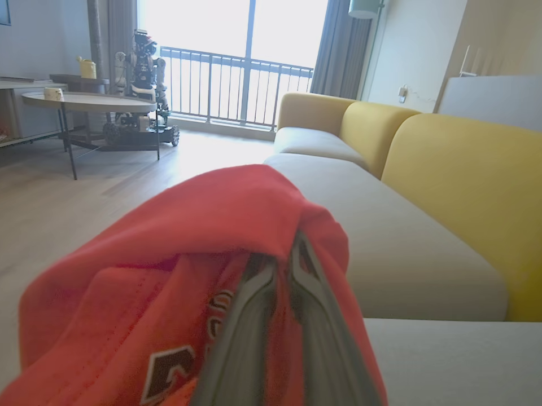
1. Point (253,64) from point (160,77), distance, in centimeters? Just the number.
143.1
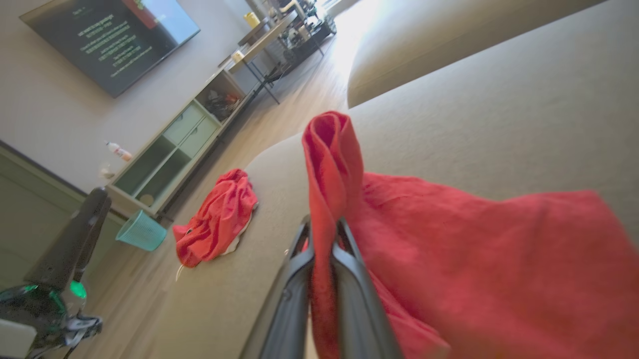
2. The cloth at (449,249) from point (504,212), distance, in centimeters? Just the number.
4.0
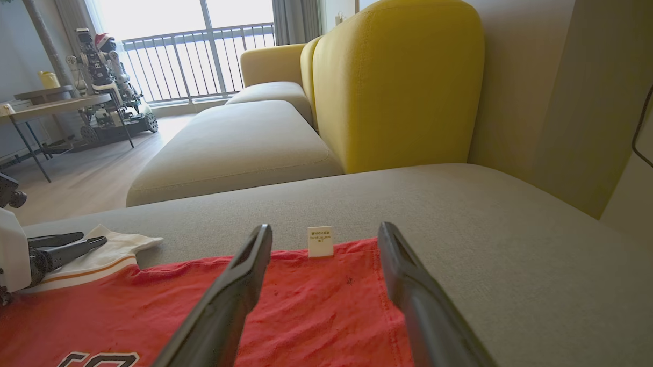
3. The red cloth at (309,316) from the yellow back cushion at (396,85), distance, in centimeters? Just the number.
52.8
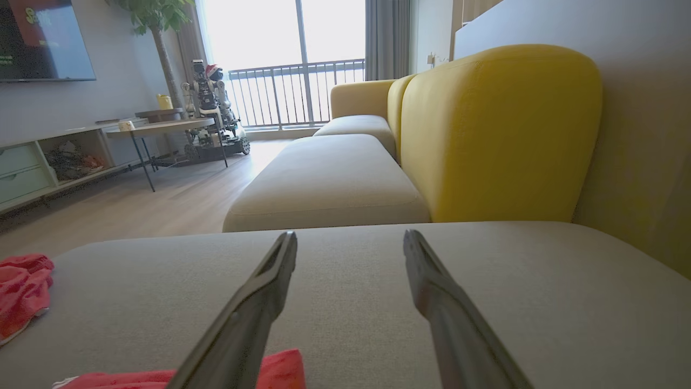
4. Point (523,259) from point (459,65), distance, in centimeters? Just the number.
47.3
